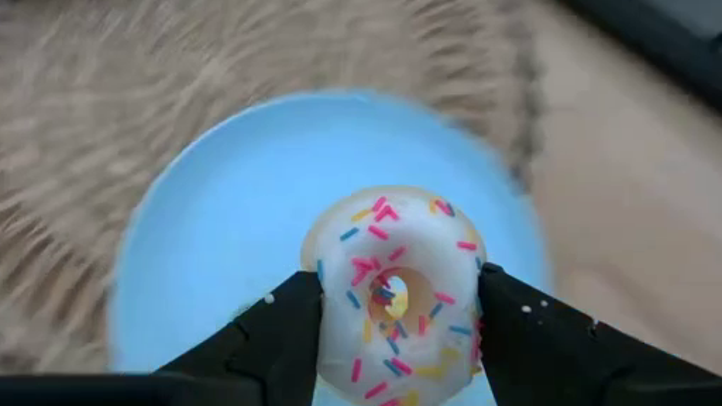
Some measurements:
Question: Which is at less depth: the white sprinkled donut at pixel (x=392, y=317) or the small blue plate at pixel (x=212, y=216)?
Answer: The white sprinkled donut.

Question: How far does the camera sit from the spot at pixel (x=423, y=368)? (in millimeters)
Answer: 91 mm.

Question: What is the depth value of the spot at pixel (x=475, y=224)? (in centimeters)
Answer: 21.2 cm.

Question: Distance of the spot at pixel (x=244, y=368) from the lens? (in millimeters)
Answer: 58 mm.

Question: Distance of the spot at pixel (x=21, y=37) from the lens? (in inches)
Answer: 11.0 in.

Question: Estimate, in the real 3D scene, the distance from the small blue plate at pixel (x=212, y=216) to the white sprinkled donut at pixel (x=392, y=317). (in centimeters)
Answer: 14.8 cm.

